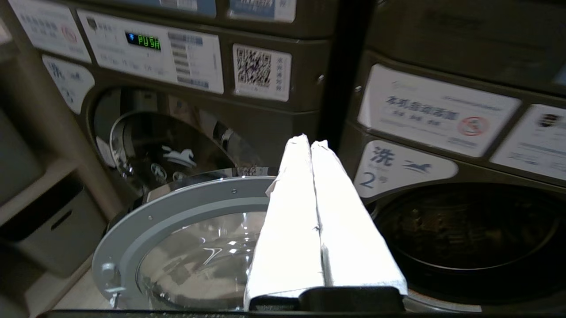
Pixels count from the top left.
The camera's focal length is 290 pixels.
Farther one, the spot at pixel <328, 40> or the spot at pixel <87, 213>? The spot at pixel <87, 213>.
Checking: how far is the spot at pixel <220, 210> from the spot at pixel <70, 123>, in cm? 62.7 cm.
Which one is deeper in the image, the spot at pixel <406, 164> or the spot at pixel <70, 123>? The spot at pixel <70, 123>.
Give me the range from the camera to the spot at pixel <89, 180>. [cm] 101.3 cm.
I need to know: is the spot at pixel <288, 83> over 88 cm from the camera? No.
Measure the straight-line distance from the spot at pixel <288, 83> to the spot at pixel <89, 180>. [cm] 90.9 cm.
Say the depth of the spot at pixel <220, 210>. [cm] 46.0 cm.
